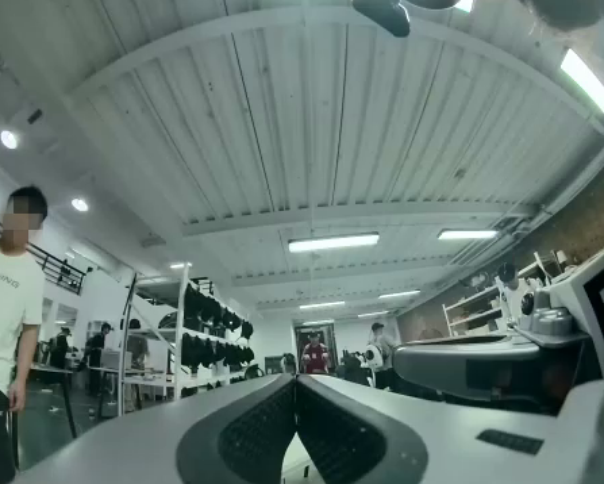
Between the spot at (424,225) and the spot at (387,129), the object deeper in the scene is the spot at (424,225).
The camera is separated from the spot at (222,145) by 172 cm.
The estimated depth of the spot at (422,261) from the camera is 425 cm.
Relative to the camera, the spot at (430,264) sits at a depth of 422 cm.
The distance from the spot at (460,154) to the spot at (230,231) is 287 cm.
Taking depth into account, the spot at (424,225) and the spot at (222,145) are 309 cm apart.
